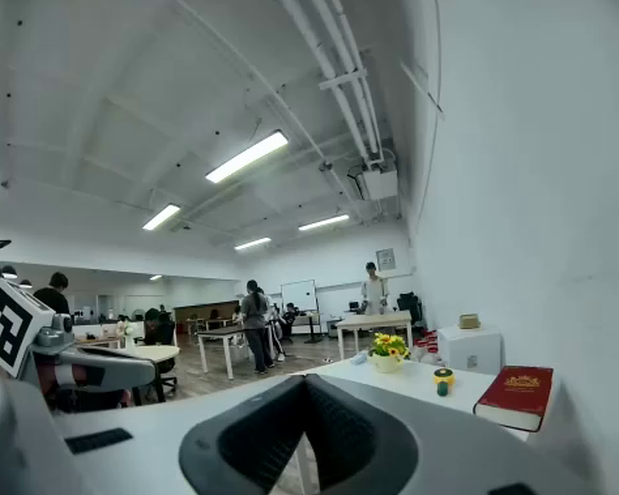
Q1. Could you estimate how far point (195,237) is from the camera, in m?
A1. Roughly 5.60 m.

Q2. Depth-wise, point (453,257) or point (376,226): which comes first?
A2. Point (453,257).

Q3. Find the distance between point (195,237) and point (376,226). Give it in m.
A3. Roughly 5.51 m.

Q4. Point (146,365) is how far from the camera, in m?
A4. Roughly 0.14 m.

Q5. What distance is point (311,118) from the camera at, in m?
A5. Roughly 2.79 m.

